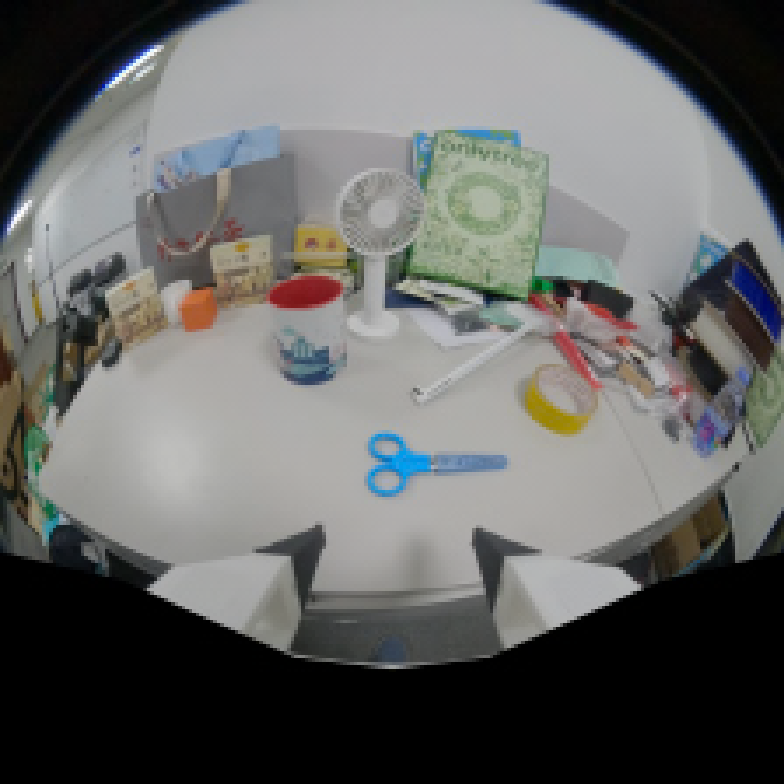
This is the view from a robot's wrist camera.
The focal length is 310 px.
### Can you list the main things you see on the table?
Scissors, mug, fan, tape roll, orange cube, bags, boxes, assorted clutter

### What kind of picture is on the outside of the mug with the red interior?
It has a blue and teal illustration on a white background.

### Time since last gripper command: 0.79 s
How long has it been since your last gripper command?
It has been 0.79 s since my last gripper command.

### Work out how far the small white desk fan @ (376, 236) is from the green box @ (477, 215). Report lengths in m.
0.222 m

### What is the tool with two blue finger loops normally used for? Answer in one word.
Cutting

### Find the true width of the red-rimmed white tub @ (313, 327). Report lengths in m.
0.066 m

